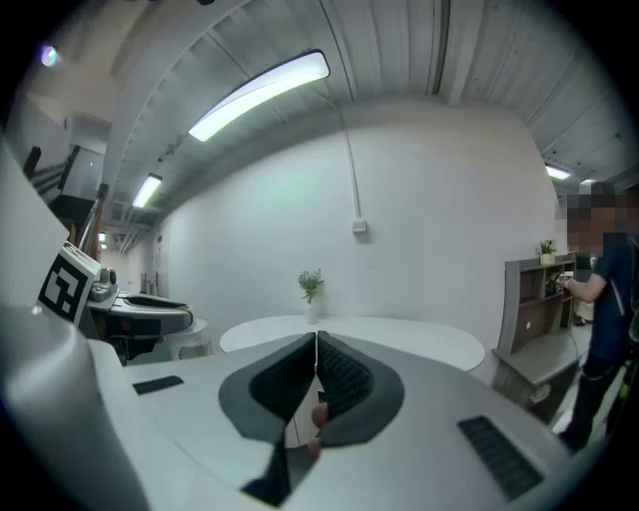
Q: I want to know how far the spot at pixel x=180, y=237 is from the camera.
(A) 62 cm
(B) 188 cm
(C) 35 cm
(D) 108 cm
A: (B) 188 cm
Q: Work out how far the spot at pixel x=320, y=196 is from the camera's viewpoint.
(A) 216 cm
(B) 100 cm
A: (B) 100 cm
Q: What's the distance from my viewpoint to the spot at pixel x=284, y=218?
(A) 166 cm
(B) 111 cm
A: (B) 111 cm
Q: How far is the spot at pixel x=396, y=171 located from the spot at pixel x=320, y=196?
(A) 87 cm
(B) 53 cm
A: (B) 53 cm
